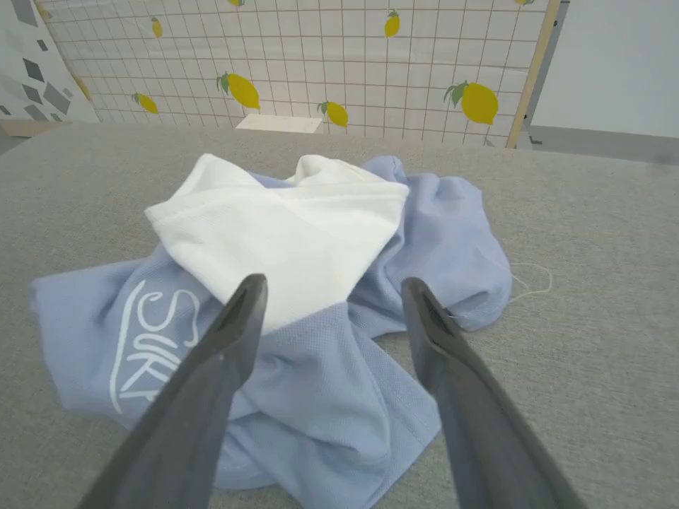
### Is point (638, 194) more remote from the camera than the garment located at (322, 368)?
yes

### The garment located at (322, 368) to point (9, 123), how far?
177.8 cm

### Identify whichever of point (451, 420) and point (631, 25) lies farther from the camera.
point (631, 25)

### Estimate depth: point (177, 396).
6.7 cm

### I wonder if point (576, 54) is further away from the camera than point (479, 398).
yes

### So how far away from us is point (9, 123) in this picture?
124.3 cm

